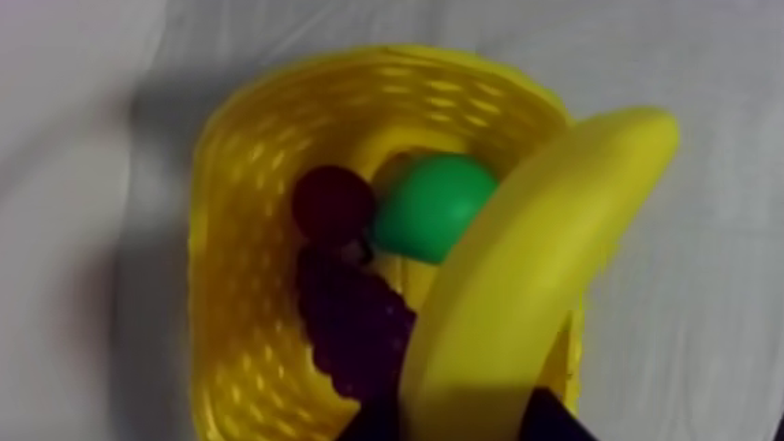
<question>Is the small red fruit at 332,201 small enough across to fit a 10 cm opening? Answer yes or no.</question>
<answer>Yes.</answer>
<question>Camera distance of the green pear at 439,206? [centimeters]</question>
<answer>28.8</answer>
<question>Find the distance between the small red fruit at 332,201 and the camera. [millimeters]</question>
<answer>300</answer>
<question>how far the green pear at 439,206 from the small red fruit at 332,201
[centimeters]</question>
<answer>6.3</answer>
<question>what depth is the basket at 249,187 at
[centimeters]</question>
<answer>28.0</answer>
